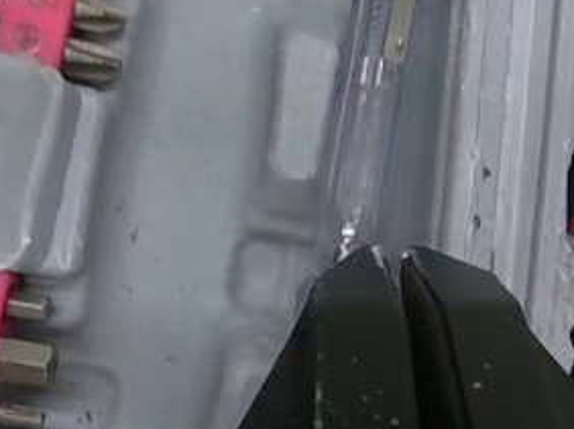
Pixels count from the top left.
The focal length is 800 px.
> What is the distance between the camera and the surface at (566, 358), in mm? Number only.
121
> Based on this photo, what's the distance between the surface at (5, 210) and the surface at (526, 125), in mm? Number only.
79
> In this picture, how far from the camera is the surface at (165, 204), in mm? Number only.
126
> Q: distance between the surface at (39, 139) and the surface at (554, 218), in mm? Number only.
78
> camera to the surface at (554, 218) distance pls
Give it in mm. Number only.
122
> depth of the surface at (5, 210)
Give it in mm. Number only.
115
